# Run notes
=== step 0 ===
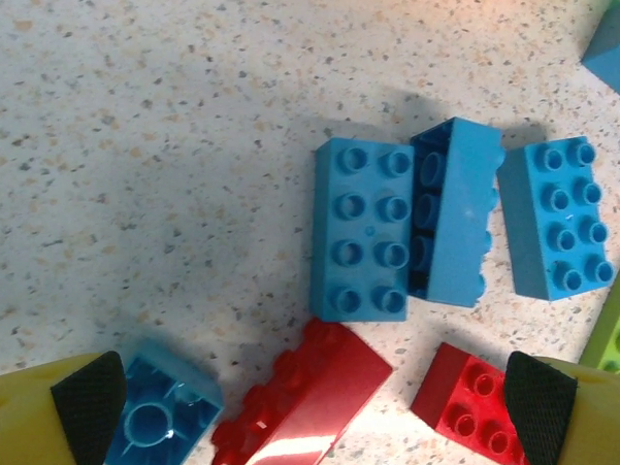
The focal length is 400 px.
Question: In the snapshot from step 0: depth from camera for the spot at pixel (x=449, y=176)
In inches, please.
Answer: ~5.3 inches

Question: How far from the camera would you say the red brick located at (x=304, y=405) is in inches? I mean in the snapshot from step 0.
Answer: ~4.9 inches

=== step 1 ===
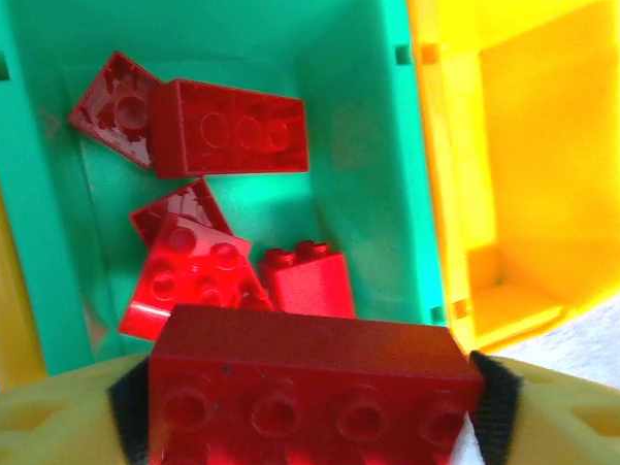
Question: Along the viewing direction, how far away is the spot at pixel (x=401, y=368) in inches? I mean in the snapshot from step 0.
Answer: ~6.5 inches

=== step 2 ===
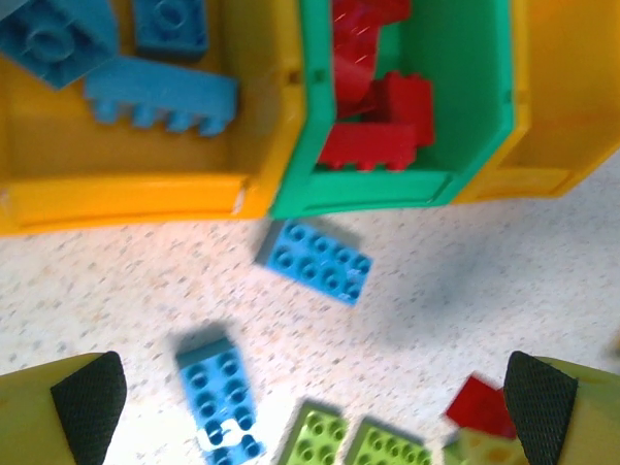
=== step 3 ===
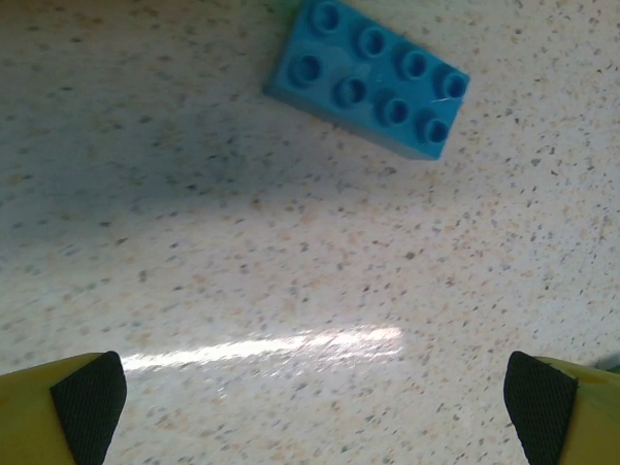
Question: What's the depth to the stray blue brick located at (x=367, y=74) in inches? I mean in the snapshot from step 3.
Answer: ~5.0 inches

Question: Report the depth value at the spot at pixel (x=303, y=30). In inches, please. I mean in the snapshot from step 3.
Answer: ~4.8 inches

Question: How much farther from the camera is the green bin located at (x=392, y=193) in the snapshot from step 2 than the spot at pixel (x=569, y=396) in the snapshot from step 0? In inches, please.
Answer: 6.1 inches

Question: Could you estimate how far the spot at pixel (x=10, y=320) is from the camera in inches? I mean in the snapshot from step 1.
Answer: ~3.7 inches

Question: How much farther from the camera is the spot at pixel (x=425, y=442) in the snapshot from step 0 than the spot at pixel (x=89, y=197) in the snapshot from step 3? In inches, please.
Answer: 1.4 inches

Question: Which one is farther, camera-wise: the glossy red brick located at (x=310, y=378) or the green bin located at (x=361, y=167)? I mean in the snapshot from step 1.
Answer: the green bin

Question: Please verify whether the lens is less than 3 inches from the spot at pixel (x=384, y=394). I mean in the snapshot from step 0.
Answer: no

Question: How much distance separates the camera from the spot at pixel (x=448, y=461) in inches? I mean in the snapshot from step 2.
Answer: ~12.0 inches

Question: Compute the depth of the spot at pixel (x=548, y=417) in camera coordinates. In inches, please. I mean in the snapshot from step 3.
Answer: ~3.1 inches

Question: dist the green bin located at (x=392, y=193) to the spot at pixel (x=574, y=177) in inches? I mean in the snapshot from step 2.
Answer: ~6.3 inches

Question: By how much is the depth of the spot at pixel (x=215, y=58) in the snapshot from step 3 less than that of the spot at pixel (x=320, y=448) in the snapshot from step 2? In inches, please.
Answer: 4.5 inches

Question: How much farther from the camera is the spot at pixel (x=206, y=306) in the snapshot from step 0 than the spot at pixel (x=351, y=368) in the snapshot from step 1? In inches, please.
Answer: 2.7 inches

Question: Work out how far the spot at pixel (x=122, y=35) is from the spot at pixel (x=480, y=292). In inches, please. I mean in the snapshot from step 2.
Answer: ~11.6 inches

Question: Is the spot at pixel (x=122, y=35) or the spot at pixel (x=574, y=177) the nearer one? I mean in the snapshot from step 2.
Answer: the spot at pixel (x=122, y=35)

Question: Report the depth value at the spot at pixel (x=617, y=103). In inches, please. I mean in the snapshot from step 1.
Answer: ~7.0 inches

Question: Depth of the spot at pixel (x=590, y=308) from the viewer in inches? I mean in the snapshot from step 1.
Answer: ~8.3 inches

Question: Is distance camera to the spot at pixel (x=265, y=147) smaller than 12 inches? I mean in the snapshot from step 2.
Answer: yes

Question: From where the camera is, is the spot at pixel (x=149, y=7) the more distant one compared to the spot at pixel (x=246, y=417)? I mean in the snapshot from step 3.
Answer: no

